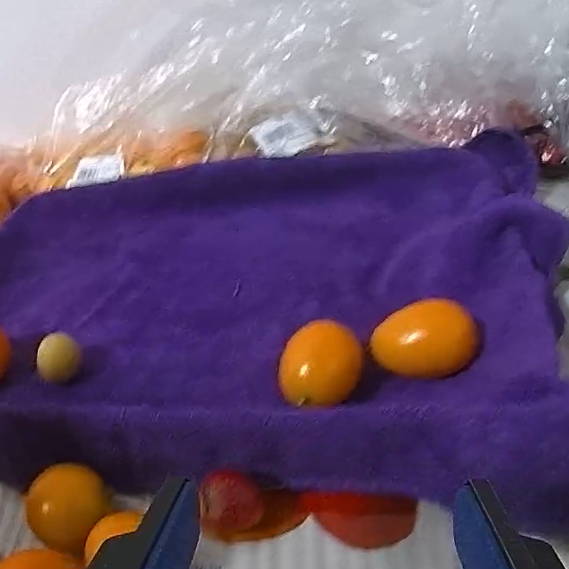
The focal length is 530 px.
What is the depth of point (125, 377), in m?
0.244
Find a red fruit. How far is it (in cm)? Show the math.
Pixel: (230, 499)
Opposite edges: (227, 469), (234, 531)
Span in pixels = √((234 − 227)² + (531 − 469)²) = 62 px
True span ≈ 2.2 cm
Distance = focal length × true span / span in pixels = 530 × 2.2 / 62 = 18.8 cm
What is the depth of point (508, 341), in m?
0.199
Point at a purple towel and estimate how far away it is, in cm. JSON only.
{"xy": [182, 281], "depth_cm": 29.6}
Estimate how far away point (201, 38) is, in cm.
38.8
